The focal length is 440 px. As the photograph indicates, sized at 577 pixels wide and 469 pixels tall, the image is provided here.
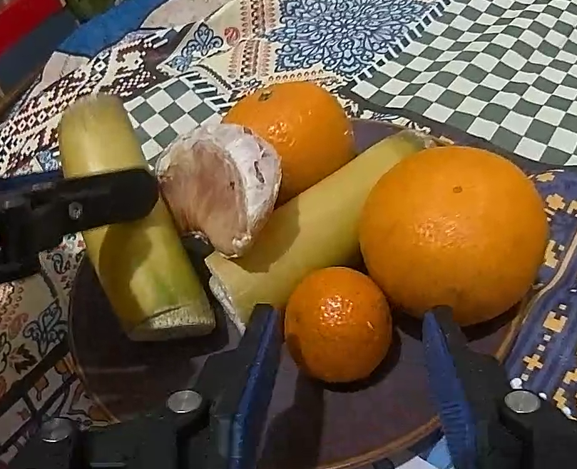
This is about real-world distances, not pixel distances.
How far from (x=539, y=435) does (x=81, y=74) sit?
0.42m

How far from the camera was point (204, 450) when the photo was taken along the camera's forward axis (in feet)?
0.23

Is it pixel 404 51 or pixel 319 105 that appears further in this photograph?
pixel 404 51

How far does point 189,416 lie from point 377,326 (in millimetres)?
73

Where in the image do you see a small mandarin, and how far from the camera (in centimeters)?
[339, 323], 12.9 centimeters

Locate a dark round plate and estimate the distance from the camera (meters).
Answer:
(362, 425), 0.124 meters

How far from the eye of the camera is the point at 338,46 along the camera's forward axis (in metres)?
0.31

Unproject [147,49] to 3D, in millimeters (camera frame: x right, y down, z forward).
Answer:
(-131, -162, 359)

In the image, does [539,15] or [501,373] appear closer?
[501,373]

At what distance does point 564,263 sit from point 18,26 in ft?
3.81

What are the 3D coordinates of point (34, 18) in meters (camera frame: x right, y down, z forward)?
(-0.650, -0.513, 0.868)

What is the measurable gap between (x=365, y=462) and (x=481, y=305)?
5.7 centimetres

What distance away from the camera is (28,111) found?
13.90 inches

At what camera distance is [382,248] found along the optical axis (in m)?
0.13

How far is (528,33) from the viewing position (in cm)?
25.7

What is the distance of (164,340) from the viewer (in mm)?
158

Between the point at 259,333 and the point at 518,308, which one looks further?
the point at 518,308

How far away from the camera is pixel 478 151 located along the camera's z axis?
0.445 feet

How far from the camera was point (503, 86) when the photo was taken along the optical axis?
0.775 ft
